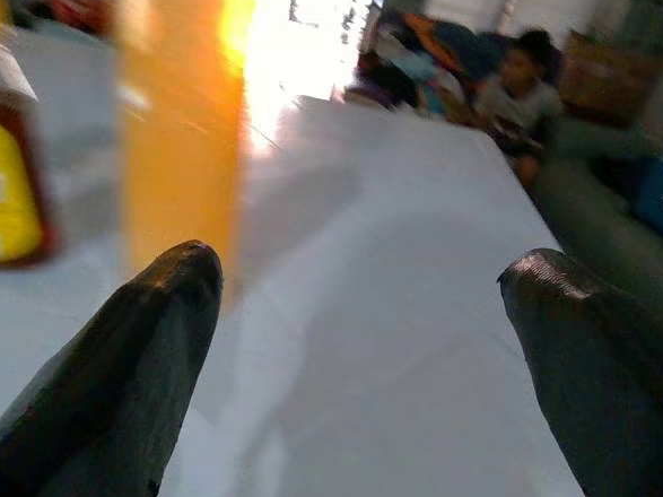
Along the camera's viewing axis, the spot at pixel (185, 78) is 17.7 cm out.
From where the picture was taken, the spot at pixel (552, 375) is about 8.3 cm away.
As far as I can tell, the spot at pixel (90, 322) is 6.7 cm from the camera.
Measured from the camera, the closer of the spot at pixel (90, 332) and the spot at pixel (305, 442) is the spot at pixel (90, 332).
The camera is separated from the spot at pixel (147, 446) by 6.7 cm.
The Euclidean distance from the spot at pixel (552, 375) to the spot at pixel (90, 332) measures 7.8 cm.
The spot at pixel (240, 338) has a depth from the camera of 23.2 cm.
